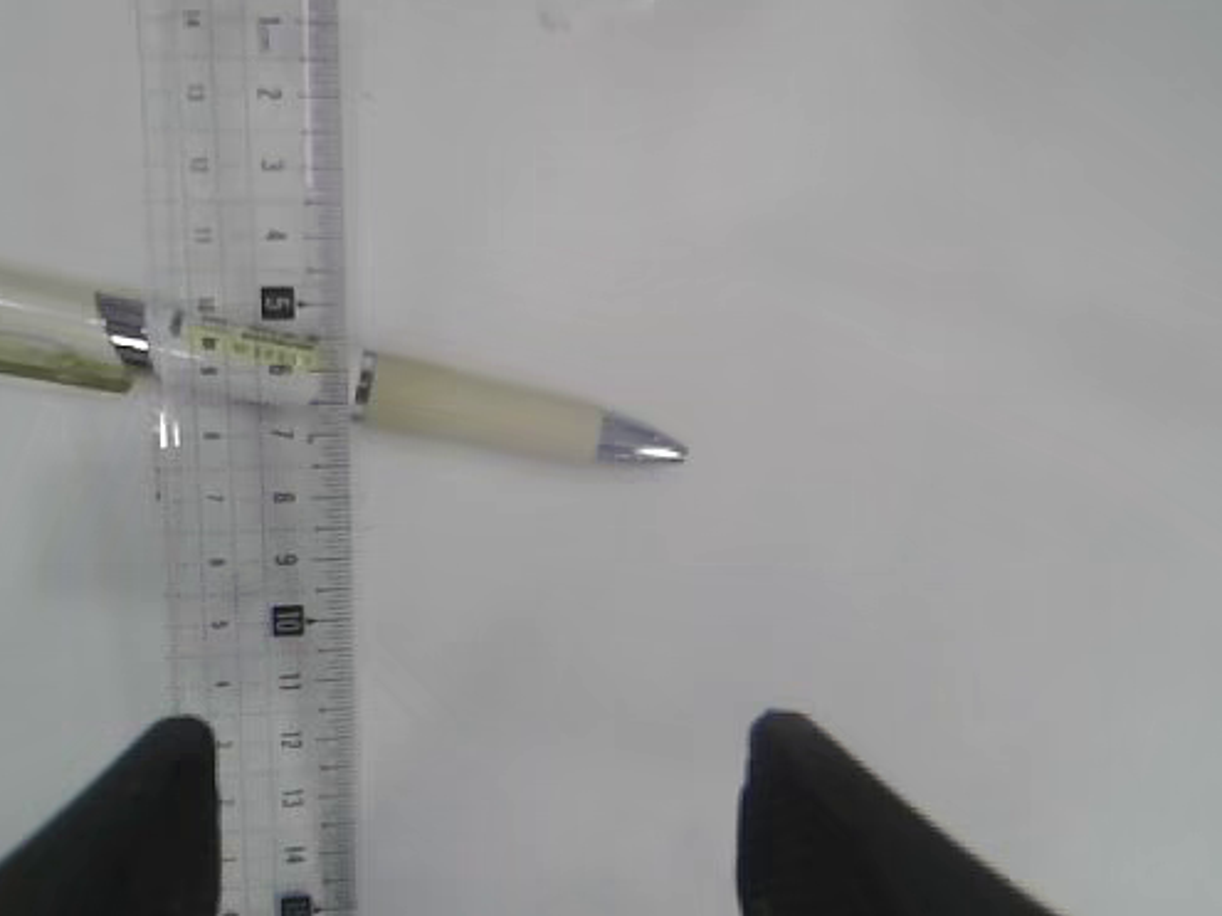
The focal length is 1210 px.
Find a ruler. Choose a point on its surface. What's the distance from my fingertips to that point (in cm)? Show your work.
Where the fingertips would meet: pixel (483, 801), depth: about 12.0 cm
Ruler: pixel (245, 319), depth: about 18.5 cm
Ahead = object depth - fingertip depth = 18.5 - 12.0 = 6.5 cm
Right of the fingertips: about -3.5 cm
Down from the fingertips: about -5.6 cm
Straight-line distance = sqrt(ahead^2 + right^2 + down^2) = sqrt(6.5^2 + (-3.5)^2 + (-5.6)^2) = 9.3 cm
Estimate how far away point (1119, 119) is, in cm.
21.6
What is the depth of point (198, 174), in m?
0.182
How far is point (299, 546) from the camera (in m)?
0.193
